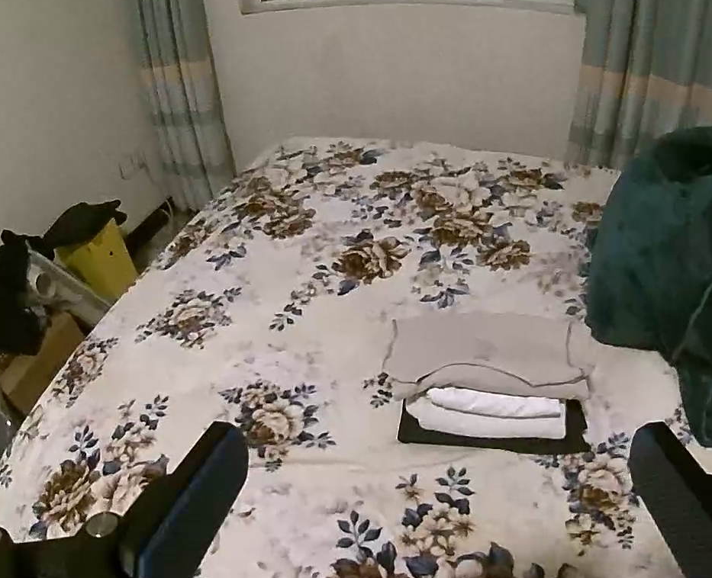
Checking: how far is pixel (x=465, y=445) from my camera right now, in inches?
28.0 inches.

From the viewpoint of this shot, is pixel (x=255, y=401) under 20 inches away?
Nope.

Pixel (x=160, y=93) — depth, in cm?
189.5 centimeters.

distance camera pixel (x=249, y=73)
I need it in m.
1.853 meters.

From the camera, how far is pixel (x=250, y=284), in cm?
106.6 centimeters.

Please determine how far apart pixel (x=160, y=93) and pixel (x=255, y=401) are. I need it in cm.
169.5 centimeters.

